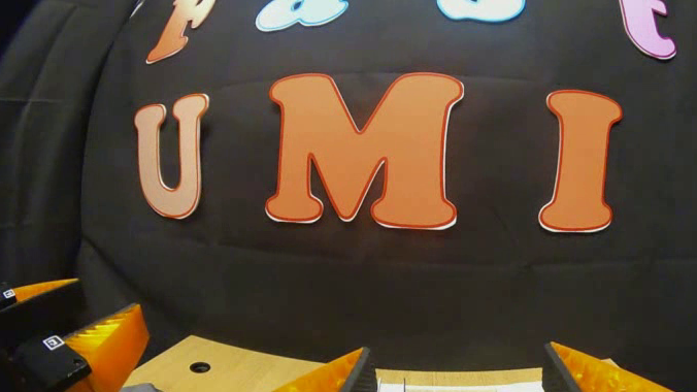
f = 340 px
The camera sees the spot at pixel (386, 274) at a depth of six hundred fifteen millimetres.
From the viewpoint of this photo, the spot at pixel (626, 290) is four hundred eighty-eight millimetres away.
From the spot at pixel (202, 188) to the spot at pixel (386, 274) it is four hundred forty-eight millimetres.
